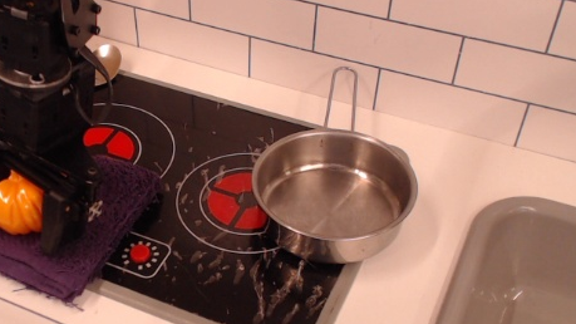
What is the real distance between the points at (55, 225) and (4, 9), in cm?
11.5
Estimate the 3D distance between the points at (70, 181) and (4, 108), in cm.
5.1
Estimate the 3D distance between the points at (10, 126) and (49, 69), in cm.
4.4
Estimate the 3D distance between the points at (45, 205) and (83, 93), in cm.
6.4
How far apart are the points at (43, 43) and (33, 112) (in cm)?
3.8
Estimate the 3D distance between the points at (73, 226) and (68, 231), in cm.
0.4
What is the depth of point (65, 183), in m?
0.405
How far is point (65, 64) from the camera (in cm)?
39.0
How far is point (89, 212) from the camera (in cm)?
40.8
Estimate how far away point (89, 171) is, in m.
0.399
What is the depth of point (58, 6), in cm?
36.6
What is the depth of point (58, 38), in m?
0.376
